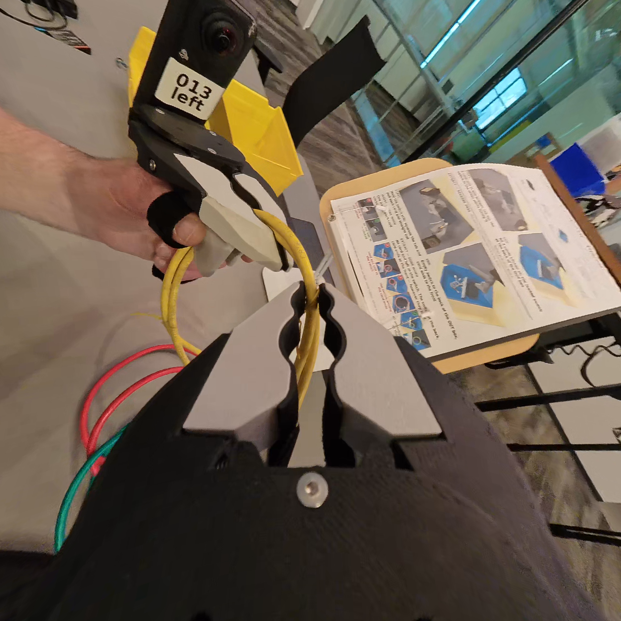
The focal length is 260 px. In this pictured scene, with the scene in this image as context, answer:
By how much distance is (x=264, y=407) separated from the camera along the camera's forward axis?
0.069m

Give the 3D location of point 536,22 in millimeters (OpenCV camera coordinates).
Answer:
(3832, -4887, 4425)

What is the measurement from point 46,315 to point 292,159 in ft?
1.698

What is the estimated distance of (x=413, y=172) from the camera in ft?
1.435

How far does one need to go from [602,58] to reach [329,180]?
4.264 m

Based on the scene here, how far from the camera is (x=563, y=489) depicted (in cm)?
279.4

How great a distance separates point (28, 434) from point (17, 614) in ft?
0.440

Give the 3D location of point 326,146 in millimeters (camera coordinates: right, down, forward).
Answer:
(163, -1698, 2701)

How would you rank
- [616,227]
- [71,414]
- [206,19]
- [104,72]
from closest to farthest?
1. [206,19]
2. [71,414]
3. [104,72]
4. [616,227]

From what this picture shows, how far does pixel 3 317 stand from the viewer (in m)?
0.274

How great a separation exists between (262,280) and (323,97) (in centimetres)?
99.7

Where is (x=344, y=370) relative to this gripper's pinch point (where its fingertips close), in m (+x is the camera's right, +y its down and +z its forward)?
(0.010, 0.033, -0.072)

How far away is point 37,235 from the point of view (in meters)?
0.321

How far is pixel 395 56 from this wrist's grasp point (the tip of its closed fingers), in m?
6.003

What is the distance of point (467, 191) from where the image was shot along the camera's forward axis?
16.29 inches

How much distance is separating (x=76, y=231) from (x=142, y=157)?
122 mm

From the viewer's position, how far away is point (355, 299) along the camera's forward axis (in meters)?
0.368

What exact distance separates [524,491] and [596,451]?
490.8 cm

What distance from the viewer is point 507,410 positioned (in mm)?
2766

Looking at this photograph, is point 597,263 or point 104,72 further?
point 104,72

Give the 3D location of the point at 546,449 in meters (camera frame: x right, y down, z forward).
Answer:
(1.004, 0.592, 1.107)

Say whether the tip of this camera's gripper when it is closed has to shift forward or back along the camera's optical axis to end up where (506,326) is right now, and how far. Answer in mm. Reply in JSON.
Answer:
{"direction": "forward", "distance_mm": 196}

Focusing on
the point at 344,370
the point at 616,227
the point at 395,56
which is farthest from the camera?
the point at 395,56

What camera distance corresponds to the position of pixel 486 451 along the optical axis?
60mm

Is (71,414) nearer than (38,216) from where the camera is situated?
No

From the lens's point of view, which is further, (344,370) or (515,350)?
(515,350)

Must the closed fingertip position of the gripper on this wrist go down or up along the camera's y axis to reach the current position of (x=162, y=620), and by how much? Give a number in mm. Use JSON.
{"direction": "down", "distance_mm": 58}
